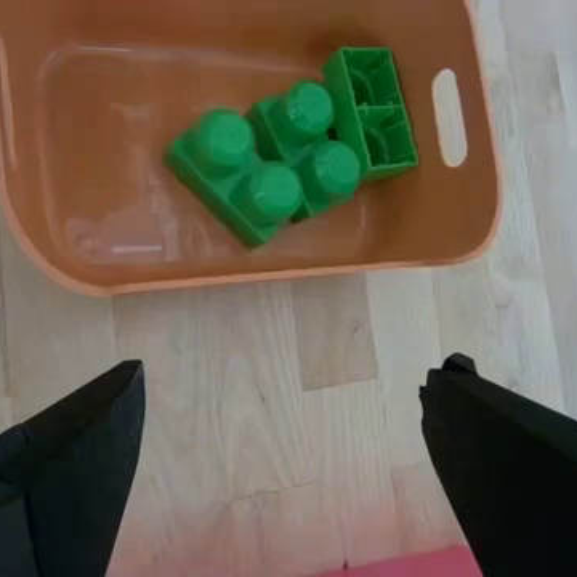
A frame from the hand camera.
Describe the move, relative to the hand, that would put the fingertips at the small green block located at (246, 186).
0.2 cm left, 1.7 cm up and 14.1 cm forward
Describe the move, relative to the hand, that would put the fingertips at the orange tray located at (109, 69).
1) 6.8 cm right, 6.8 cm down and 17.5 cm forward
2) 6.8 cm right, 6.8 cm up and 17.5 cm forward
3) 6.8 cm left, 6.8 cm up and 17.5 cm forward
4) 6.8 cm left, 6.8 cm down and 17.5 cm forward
3
